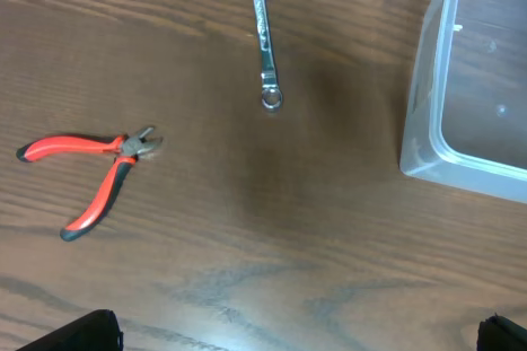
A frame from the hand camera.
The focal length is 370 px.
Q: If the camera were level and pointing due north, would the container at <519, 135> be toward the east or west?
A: East.
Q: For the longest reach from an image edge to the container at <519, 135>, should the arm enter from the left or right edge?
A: Left.
